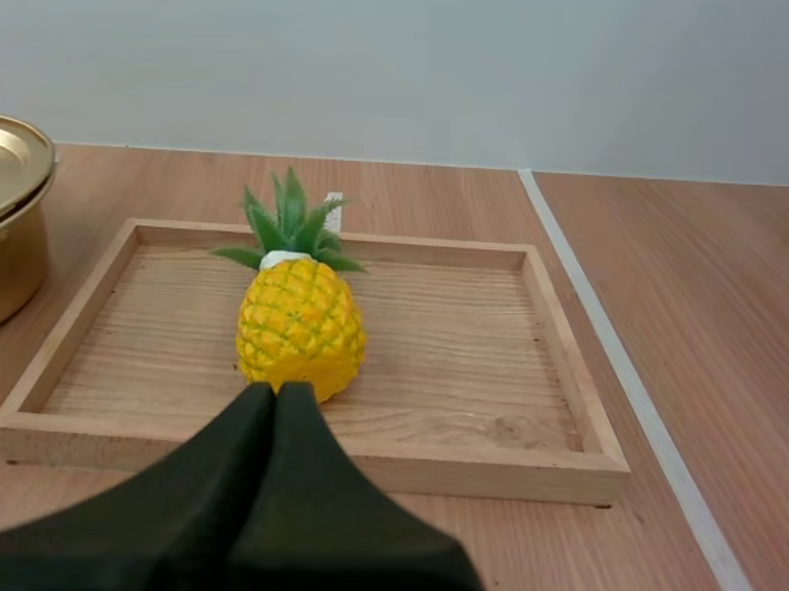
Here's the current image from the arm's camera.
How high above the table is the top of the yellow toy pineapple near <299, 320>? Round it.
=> about 3 inches
